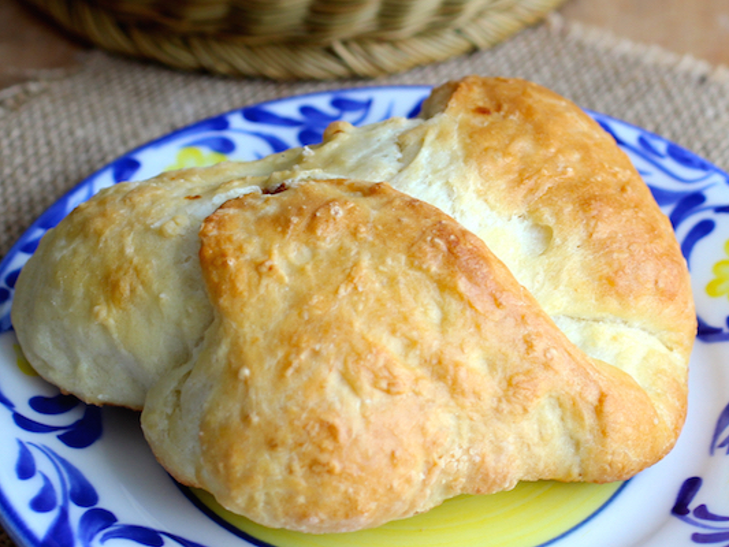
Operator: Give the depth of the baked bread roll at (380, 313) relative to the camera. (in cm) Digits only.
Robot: 32.0
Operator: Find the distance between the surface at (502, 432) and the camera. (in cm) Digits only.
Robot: 32.0
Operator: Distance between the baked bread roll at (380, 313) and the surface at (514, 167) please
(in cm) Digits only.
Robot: 5.2
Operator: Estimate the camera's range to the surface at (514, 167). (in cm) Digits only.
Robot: 35.4
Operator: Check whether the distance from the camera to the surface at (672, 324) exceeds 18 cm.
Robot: Yep
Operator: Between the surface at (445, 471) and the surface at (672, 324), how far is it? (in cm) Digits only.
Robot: 6.0
